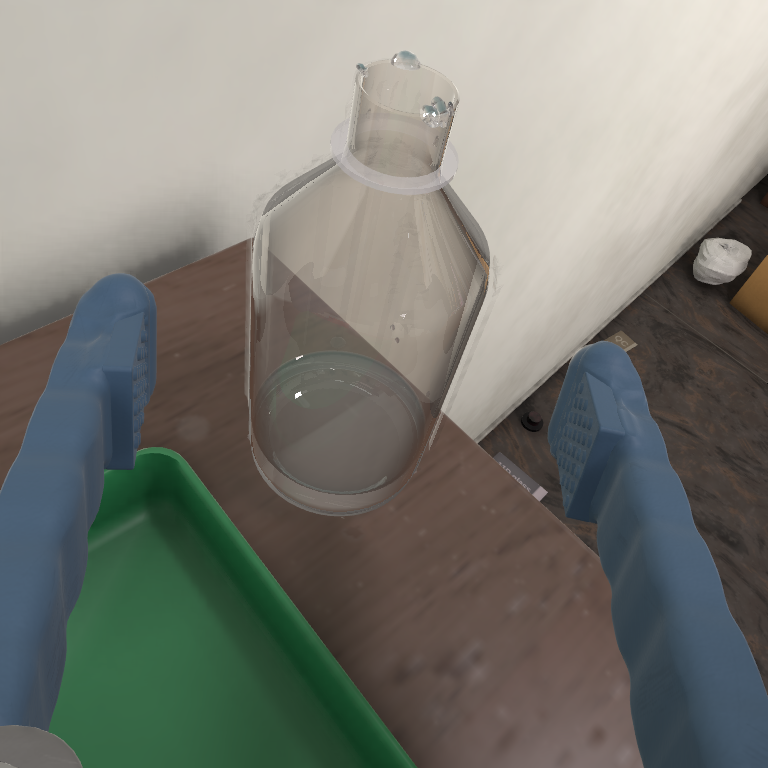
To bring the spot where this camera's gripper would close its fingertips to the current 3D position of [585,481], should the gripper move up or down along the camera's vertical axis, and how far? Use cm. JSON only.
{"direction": "down", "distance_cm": 2.6}

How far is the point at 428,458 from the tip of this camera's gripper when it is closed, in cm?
11.9

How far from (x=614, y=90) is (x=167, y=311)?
551mm

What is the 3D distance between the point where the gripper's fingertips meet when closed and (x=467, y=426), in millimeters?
1001

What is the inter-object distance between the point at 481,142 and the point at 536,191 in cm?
17.8

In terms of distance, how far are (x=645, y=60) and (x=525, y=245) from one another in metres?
0.216

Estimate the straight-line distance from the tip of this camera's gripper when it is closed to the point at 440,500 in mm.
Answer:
115

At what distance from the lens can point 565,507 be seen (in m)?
0.157

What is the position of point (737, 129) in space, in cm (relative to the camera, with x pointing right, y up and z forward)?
(66.6, 47.9, 128.3)

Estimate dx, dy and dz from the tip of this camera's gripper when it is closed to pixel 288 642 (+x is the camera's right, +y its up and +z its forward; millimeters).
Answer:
(-26, -88, 43)

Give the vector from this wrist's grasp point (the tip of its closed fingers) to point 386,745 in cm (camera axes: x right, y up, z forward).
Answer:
(0.6, -10.3, 1.0)

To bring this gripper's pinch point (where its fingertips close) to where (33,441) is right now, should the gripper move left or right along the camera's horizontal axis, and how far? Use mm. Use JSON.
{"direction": "left", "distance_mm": 53}

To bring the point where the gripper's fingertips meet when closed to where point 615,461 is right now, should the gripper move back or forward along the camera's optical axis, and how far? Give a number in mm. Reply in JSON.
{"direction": "back", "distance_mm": 32}

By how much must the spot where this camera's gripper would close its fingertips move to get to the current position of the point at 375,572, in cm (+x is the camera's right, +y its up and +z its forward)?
(0.2, -7.4, 7.6)

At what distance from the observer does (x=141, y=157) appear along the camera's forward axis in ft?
0.977

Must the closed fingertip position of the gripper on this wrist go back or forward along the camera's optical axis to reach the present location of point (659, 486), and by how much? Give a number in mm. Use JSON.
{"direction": "back", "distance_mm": 47}

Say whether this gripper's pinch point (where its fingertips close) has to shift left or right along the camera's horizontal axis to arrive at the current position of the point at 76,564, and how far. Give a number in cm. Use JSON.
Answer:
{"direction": "left", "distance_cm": 4.3}

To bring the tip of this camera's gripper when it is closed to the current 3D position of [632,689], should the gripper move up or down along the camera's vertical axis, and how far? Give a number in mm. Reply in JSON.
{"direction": "down", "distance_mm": 54}

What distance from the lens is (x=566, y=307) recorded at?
3.775ft

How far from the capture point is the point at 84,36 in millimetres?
245
